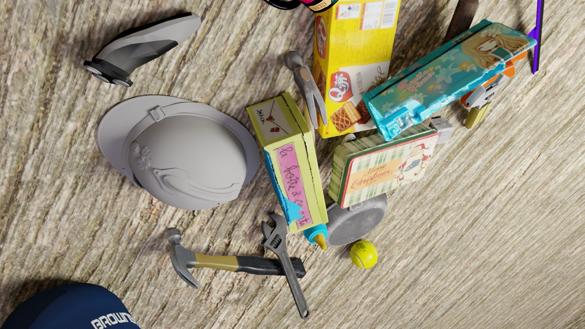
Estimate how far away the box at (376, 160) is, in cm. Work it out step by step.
Edges: (330, 180), (436, 142)
Real span ≈ 20.2 cm
Span in the image = √((436 − 330)² + (180 − 142)²) = 113 px
Focal length ≈ 420 px
Depth = focal length × real span ÷ span in the image = 420 × 20.2 ÷ 113 = 75.1 cm
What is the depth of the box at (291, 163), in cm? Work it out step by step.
Edges: (271, 98), (316, 226)
Real span ≈ 23.2 cm
Span in the image = √((316 − 271)² + (226 − 98)²) = 136 px
Depth = focal length × real span ÷ span in the image = 420 × 23.2 ÷ 136 = 71.6 cm
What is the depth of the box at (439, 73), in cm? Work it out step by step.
Edges: (374, 125), (522, 32)
Real span ≈ 26.3 cm
Span in the image = √((522 − 374)² + (125 − 32)²) = 175 px
Depth = focal length × real span ÷ span in the image = 420 × 26.3 ÷ 175 = 63.1 cm
